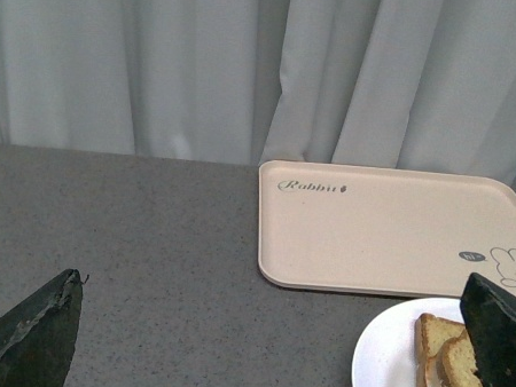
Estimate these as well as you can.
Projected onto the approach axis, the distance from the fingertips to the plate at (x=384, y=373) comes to 0.183 m.
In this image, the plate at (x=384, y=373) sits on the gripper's right.
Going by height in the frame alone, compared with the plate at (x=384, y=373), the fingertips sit higher.
